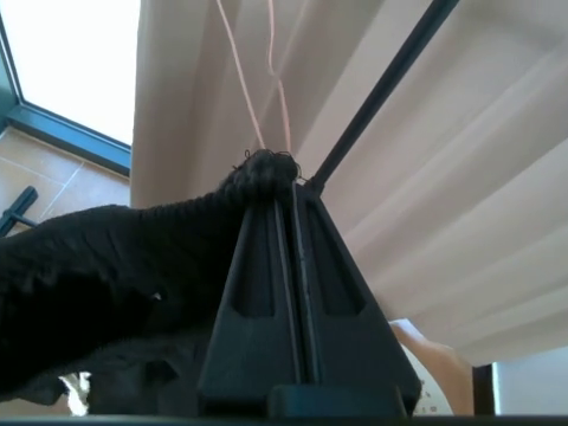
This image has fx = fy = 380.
Compared with pixel (x=543, y=273), is pixel (x=533, y=153) farther from the camera? True or false? False
Compared with pixel (x=143, y=139), is pixel (x=459, y=37) farther from the camera? True or false? False
Compared with pixel (x=423, y=322), is pixel (x=541, y=86) farther from the camera? True or false? False
Now find how far pixel (x=143, y=139) is from pixel (x=423, y=322). Answer in inches. 45.2 inches
How far back from the lens is pixel (x=437, y=320), in inches? 54.6 inches
Report the point-to-point distance between pixel (x=533, y=153) and pixel (x=437, y=320). Answer in inches. 31.9 inches
